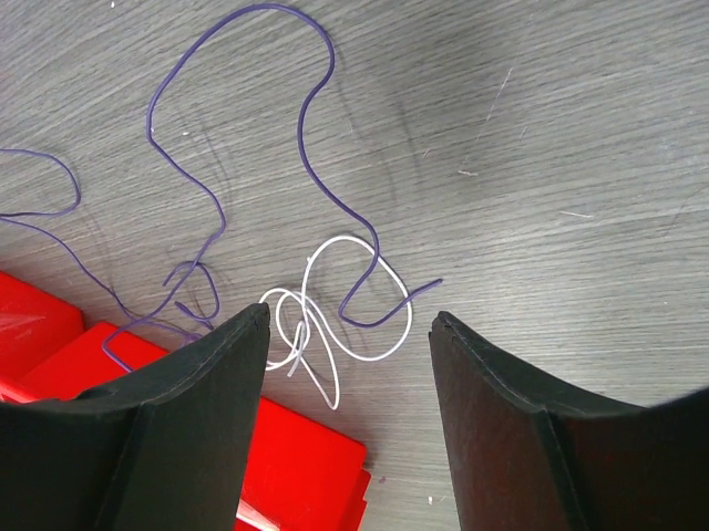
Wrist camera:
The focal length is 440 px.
Input: How far apart, point to point, are the spot at (x=273, y=462) and the spot at (x=659, y=100)? (Unit: millimetres)
Output: 264
Input: Is the spot at (x=361, y=30) less than 100 mm out from the lens?
Output: no
Input: What depth does the camera see the spot at (x=356, y=199) at? (Unit: millimetres)
Output: 207
Input: Find out if the spot at (x=434, y=229) is farther than 500 mm from the camera
Output: no
Input: What is the distance between the camera and the spot at (x=654, y=162)? (Unit: millimetres)
Output: 157
Input: Find the distance between the spot at (x=273, y=462) and the camera. (Unit: millimetres)
Output: 265
Input: The spot at (x=654, y=162) and the spot at (x=434, y=229): distance? (Unit: millimetres)
Output: 88
